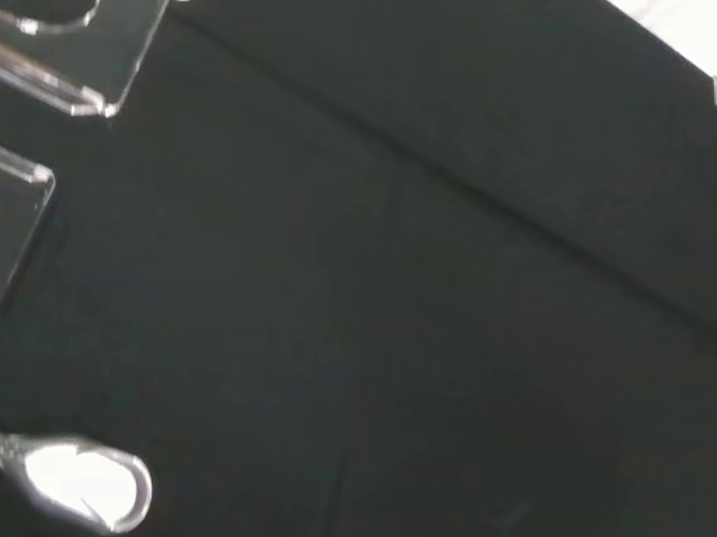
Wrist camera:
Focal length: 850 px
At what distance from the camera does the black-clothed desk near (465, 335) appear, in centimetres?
It's about 58 cm away.
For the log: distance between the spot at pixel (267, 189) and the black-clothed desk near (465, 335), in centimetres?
About 17 cm.
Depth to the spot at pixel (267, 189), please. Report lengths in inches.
It's about 21 in away.
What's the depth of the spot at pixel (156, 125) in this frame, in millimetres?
About 512 mm from the camera.
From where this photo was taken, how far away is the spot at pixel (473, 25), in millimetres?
729 mm, roughly.
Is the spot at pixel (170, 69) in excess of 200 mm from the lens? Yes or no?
yes
